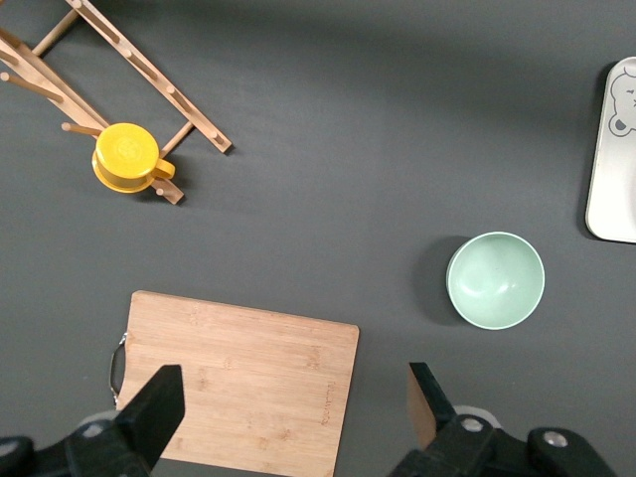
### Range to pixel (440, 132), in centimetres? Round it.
56

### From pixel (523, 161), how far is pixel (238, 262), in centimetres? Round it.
45

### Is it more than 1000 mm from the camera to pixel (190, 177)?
no

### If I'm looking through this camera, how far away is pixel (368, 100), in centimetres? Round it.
56

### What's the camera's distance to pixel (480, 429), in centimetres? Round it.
10

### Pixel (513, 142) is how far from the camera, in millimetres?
569

